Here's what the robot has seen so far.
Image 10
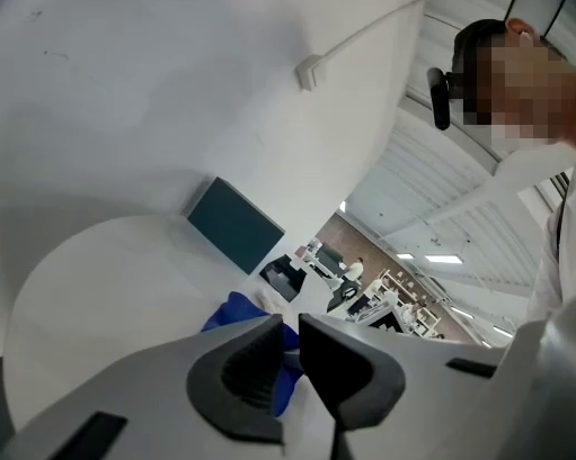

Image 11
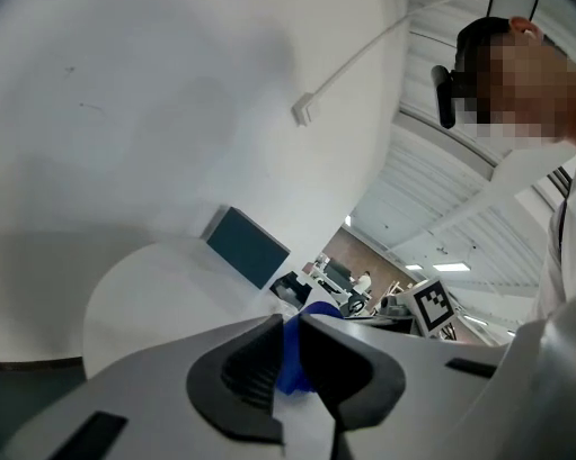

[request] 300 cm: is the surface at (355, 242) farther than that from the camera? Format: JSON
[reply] {"value": true}
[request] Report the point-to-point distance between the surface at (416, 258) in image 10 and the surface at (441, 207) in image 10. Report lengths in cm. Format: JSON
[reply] {"value_cm": 238.4}
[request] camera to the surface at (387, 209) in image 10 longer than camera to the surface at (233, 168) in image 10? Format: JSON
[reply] {"value": true}
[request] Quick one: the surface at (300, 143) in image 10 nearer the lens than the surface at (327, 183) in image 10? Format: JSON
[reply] {"value": true}
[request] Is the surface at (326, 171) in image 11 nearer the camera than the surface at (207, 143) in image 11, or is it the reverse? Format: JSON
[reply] {"value": "surface at (207, 143) in image 11"}
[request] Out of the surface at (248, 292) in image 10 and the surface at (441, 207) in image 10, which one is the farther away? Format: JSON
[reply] {"value": "surface at (441, 207) in image 10"}
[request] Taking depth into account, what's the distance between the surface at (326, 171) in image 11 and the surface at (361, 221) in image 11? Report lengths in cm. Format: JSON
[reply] {"value_cm": 388.9}
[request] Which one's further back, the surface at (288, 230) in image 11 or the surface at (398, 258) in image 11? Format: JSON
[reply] {"value": "surface at (398, 258) in image 11"}
